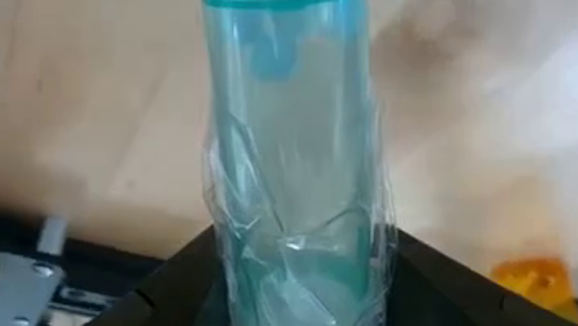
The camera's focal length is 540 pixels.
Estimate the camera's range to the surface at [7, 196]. 24.0 cm
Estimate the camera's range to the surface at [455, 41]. 15.2 cm
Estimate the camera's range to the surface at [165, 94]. 17.5 cm
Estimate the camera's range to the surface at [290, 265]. 8.7 cm
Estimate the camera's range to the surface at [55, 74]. 16.7 cm
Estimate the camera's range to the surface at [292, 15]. 7.7 cm
